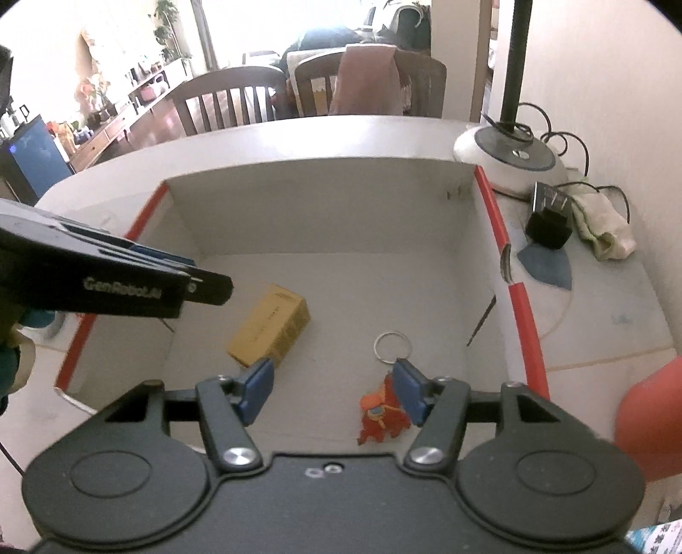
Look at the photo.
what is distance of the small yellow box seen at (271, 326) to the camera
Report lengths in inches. The depth is 9.0 inches.
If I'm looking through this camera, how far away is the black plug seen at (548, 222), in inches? Estimated at 10.5 inches.
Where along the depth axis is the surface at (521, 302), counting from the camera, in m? It's about 0.141 metres away.
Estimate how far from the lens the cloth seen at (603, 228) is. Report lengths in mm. Somewhere near 282 millimetres.
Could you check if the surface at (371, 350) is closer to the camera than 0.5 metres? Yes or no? yes
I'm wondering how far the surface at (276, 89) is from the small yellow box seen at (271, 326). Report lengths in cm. About 81.9 centimetres, straight-line.
